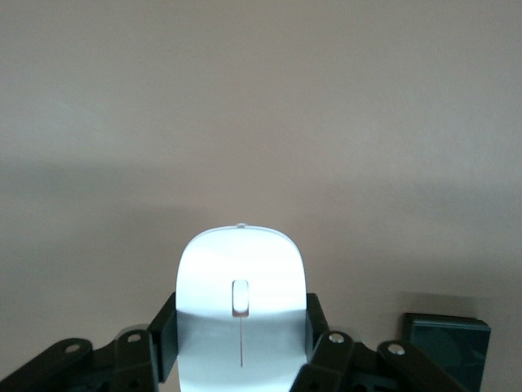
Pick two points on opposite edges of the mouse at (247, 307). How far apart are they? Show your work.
Real span ≈ 5.3 cm
Edge pixels: (176, 307), (305, 307)
Apparent span = 305 - 176 = 129 px
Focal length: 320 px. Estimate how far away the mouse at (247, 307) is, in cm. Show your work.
Depth = focal length * real span / apparent span = 320 * 5.3 / 129 = 13.1 cm
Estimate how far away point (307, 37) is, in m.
0.258
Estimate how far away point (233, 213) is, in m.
0.274
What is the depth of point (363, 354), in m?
0.113
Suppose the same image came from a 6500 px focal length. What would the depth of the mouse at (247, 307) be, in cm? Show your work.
Depth = focal length * real span / apparent span = 6500 * 5.3 / 129 = 267.1 cm
